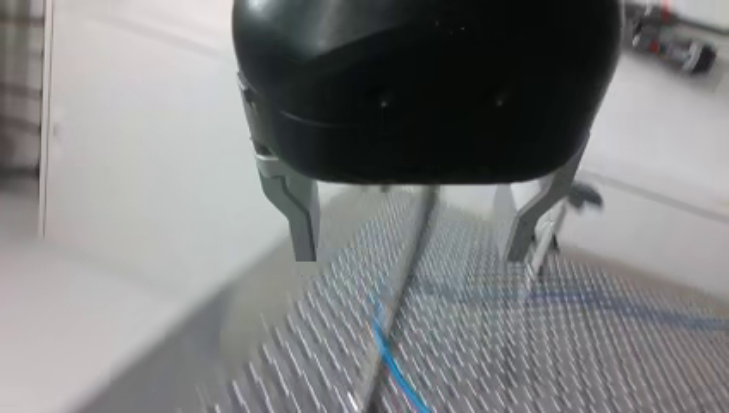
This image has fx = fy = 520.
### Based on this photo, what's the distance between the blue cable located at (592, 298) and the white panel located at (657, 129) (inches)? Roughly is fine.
roughly 35 in

